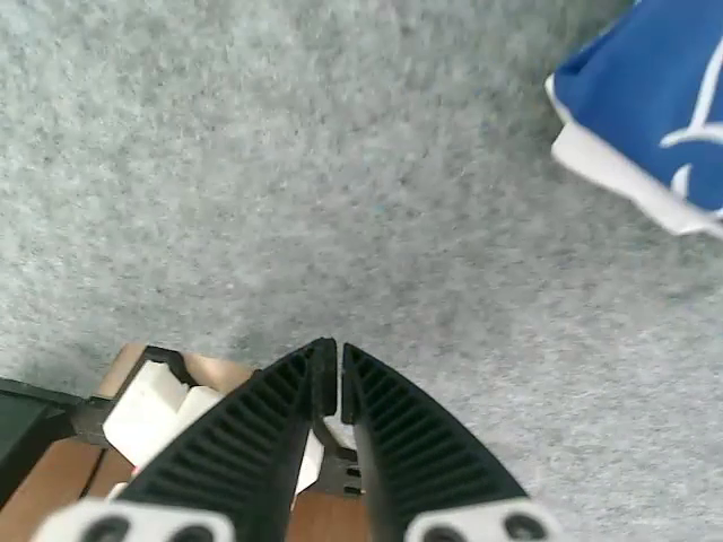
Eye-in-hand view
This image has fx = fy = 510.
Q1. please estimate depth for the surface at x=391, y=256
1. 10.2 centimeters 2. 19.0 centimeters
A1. 2

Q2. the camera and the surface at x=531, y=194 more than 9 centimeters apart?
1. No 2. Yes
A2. 2

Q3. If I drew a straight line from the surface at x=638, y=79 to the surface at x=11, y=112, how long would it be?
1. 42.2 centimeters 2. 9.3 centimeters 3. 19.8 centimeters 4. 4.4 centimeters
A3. 3

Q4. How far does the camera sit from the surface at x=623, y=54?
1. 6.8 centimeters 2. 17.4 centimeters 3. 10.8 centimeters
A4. 3

